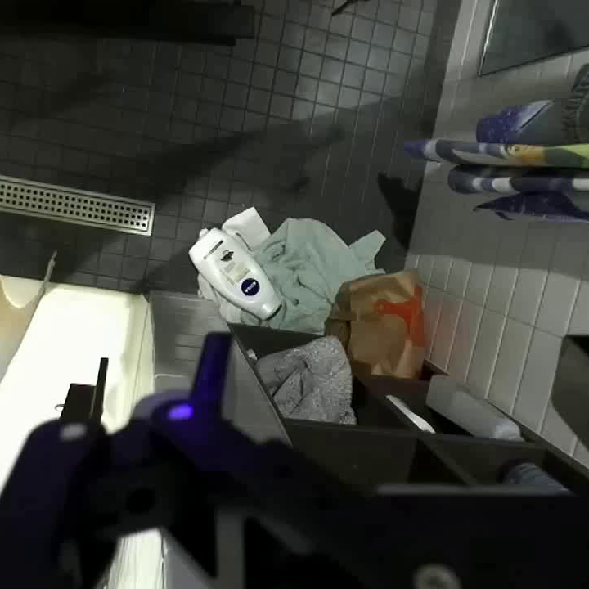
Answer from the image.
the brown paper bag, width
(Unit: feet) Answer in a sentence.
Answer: The brown paper bag has a width of 0.7 ft.
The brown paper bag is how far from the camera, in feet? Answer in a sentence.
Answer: The brown paper bag sits 3.9 ft from the camera.
